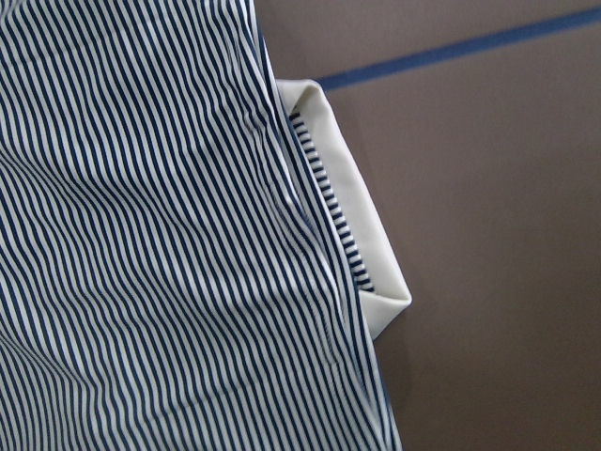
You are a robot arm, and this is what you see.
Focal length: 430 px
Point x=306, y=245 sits 11.0in from the camera.
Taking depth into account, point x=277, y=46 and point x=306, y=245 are 5.3in apart.
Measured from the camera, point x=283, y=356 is 11.3in away.
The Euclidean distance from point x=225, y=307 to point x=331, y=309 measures 2.7in.
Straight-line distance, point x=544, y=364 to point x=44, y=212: 13.7in.
